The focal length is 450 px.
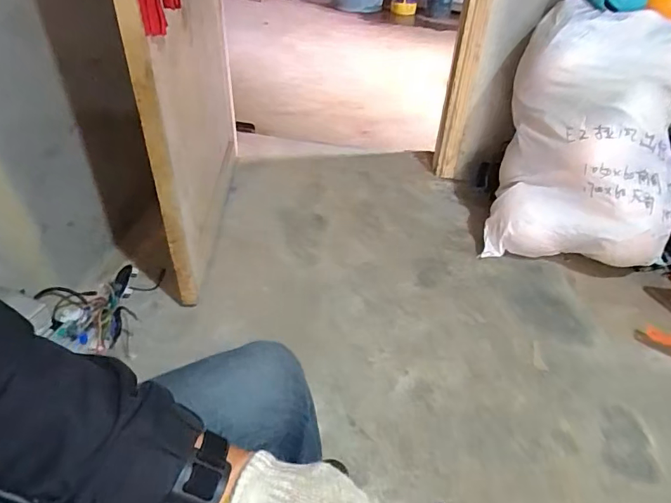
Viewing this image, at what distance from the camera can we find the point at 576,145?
108.8cm

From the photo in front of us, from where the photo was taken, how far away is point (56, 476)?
0.29 m

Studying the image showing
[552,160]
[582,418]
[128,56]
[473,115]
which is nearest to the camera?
[128,56]

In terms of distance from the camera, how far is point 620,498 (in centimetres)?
85.1

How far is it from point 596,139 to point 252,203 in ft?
3.36

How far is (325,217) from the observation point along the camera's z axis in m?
1.53

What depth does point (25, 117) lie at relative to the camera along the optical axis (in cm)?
89.7

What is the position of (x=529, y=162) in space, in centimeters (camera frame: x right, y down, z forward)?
(53.1, -24.4, 121.7)

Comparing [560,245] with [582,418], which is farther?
[560,245]

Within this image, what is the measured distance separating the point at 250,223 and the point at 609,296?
1085mm

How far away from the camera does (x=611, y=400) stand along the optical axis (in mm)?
1007

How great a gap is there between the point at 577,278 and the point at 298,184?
3.084ft

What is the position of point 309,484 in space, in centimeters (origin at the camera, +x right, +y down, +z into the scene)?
(-1.9, 17.3, 34.1)

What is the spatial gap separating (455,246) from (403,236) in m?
0.17

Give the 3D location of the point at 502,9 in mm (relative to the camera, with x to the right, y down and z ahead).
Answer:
(466, -676, 1232)

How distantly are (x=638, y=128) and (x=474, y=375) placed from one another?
0.69 m

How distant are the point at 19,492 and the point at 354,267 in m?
1.08

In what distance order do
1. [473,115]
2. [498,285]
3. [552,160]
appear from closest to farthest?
1. [552,160]
2. [498,285]
3. [473,115]

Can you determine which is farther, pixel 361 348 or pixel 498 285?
pixel 498 285

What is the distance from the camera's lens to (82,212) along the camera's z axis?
3.703 ft

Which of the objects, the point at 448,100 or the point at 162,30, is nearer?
the point at 162,30

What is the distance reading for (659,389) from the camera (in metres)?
1.04

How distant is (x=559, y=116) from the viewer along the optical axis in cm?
112.4
